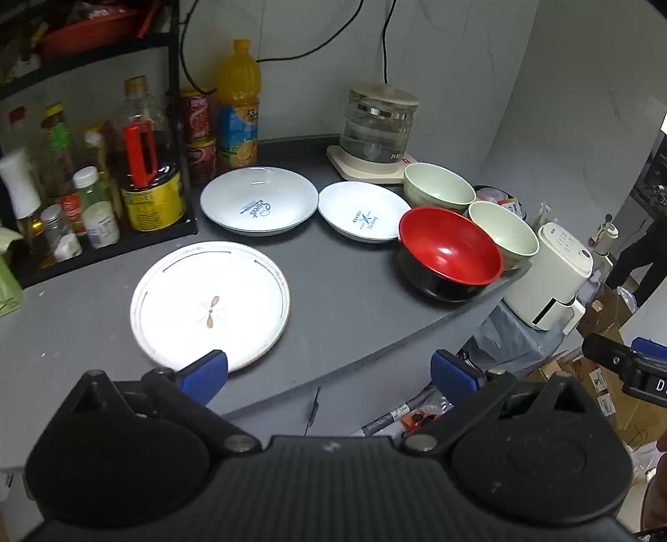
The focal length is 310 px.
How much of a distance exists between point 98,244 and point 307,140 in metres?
0.497

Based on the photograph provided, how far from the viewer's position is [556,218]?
0.812 metres

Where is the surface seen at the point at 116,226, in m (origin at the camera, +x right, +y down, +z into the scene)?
(-0.334, -0.081, 0.404)

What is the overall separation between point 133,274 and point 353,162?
0.468 m

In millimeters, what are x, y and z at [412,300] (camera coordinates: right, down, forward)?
(120, 33, 437)

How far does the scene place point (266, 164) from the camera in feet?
2.059

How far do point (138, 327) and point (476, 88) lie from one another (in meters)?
1.080

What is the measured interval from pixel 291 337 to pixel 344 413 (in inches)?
10.78

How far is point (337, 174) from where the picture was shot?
25.37 inches

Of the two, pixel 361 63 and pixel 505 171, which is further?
pixel 505 171

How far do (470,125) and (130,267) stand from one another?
3.509ft

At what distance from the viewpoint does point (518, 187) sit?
1005 mm

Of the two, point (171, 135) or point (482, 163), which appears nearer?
point (171, 135)

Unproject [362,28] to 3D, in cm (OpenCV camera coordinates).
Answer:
(7.5, -54.5, 51.7)

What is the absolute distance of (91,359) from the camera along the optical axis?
0.953 ft

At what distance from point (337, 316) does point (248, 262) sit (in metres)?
0.138

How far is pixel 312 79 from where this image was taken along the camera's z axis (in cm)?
57.0

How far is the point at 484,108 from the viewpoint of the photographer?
2.843 feet

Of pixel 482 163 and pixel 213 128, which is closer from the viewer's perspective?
pixel 213 128

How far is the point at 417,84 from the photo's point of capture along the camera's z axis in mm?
690

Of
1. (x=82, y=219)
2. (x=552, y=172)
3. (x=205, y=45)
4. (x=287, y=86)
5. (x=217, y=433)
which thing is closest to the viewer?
(x=217, y=433)

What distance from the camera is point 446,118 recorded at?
32.74 inches

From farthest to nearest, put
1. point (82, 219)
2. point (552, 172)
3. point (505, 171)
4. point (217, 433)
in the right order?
point (505, 171) → point (552, 172) → point (82, 219) → point (217, 433)
